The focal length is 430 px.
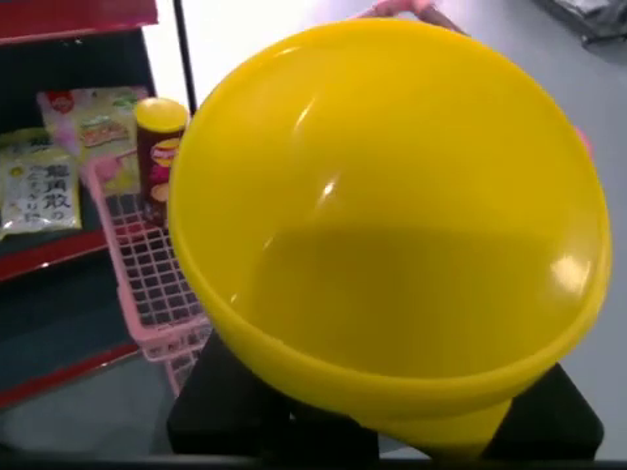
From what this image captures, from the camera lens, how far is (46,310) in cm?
103.8

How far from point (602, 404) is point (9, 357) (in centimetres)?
163.4

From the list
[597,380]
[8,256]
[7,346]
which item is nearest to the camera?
[8,256]

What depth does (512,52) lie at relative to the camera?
229.7cm

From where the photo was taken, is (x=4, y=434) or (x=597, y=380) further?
(x=597, y=380)

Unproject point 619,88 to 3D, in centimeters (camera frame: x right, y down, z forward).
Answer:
(166.9, -80.2, 230.2)

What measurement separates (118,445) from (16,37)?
91.4 centimetres

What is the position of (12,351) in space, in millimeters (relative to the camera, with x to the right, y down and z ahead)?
(-685, 266, 990)

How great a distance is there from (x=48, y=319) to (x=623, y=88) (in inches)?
111.73

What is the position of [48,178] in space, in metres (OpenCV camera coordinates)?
(-0.479, -0.103, 0.787)

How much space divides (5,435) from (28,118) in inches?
28.61

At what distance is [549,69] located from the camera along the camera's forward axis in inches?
89.11

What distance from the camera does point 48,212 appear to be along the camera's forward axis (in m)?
0.755

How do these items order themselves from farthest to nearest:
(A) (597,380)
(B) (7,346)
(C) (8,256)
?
1. (A) (597,380)
2. (B) (7,346)
3. (C) (8,256)

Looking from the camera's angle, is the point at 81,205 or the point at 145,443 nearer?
the point at 81,205

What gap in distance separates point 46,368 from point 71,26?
31.70 inches

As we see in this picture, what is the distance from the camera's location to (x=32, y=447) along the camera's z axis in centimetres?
99.8

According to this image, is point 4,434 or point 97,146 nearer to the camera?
point 97,146

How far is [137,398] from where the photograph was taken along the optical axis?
3.517 ft

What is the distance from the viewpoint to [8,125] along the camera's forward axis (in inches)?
33.35

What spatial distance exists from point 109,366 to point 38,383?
14.8 centimetres

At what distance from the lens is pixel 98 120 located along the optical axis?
2.360 feet

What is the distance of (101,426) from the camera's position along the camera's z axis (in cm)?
104.1
